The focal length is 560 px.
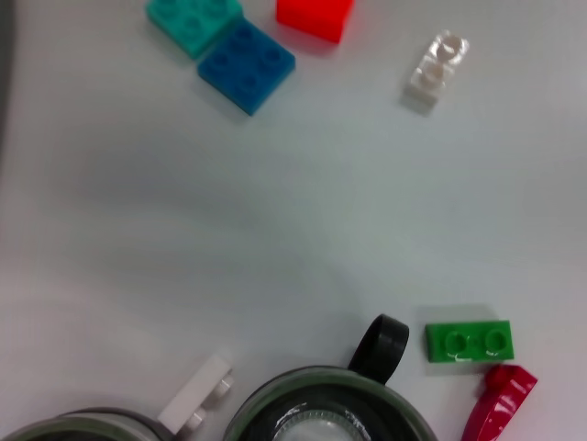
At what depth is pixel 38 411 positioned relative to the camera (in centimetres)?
22.2

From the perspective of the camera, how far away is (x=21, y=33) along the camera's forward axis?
258 millimetres

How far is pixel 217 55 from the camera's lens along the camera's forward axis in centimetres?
24.7

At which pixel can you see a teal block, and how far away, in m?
(192, 19), 0.251 m

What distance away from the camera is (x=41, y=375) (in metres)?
0.225

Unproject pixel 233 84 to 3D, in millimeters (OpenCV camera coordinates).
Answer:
(-24, -61, 245)

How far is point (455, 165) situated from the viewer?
0.816ft

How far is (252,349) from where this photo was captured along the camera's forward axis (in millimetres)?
229

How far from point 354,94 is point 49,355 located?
171mm

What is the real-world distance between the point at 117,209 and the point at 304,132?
88 mm

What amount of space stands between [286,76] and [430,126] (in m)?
0.069

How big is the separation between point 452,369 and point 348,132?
0.362 ft

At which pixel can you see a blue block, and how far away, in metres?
(246, 65), 0.247 metres

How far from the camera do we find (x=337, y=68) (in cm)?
25.8

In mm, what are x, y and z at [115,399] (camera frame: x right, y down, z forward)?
(-68, 69, 223)

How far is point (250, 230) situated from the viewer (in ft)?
0.787
